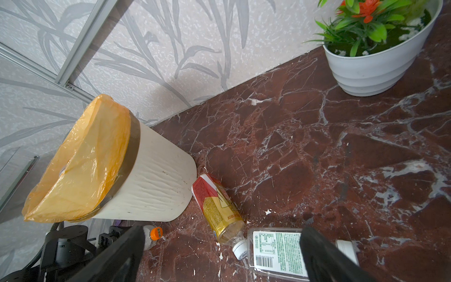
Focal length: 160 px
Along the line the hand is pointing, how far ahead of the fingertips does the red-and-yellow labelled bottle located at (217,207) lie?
It's 0.178 m.
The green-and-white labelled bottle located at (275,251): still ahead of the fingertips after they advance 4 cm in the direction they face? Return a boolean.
True
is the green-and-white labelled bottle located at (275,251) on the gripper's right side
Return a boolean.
True
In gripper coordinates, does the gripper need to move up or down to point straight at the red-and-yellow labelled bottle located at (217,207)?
For pointing at the red-and-yellow labelled bottle located at (217,207), the required vertical shift in gripper coordinates is down.
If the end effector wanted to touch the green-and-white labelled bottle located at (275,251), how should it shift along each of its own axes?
Go 0.095 m to the right, 0.181 m down and 0.094 m forward.
